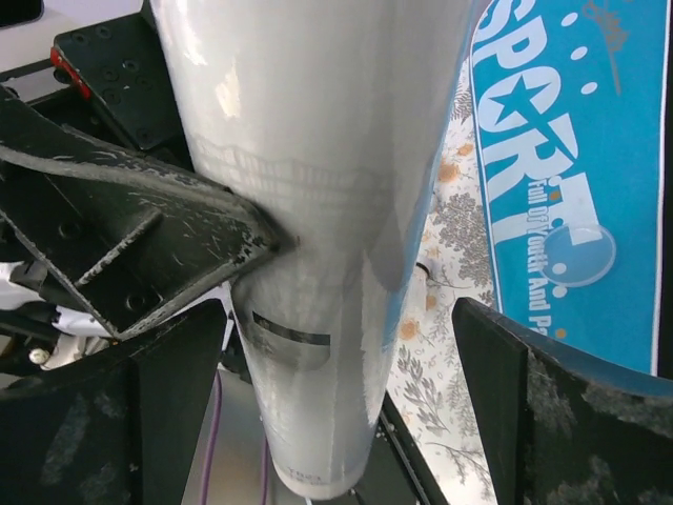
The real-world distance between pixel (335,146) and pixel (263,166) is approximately 1.6 cm.
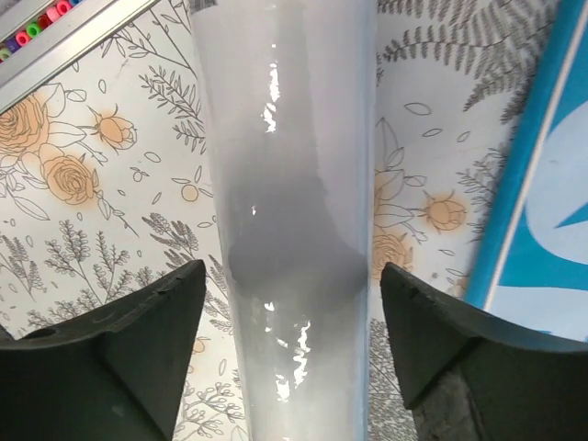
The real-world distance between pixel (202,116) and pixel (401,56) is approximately 9.6 cm.
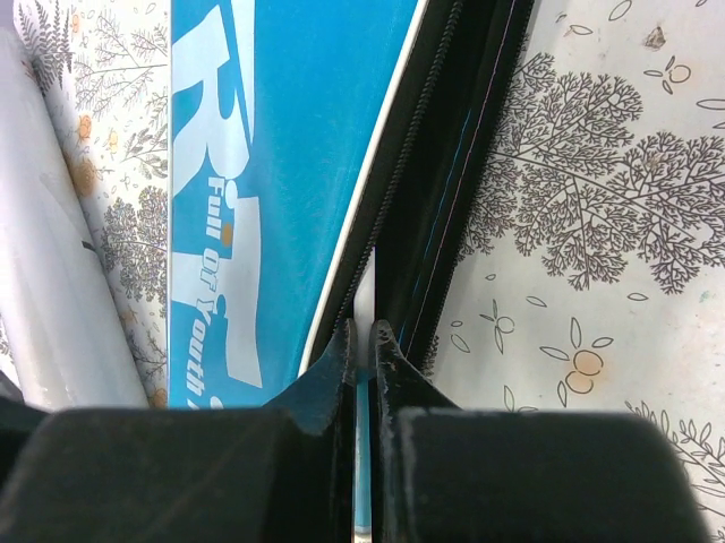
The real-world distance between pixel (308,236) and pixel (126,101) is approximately 23.5 cm.
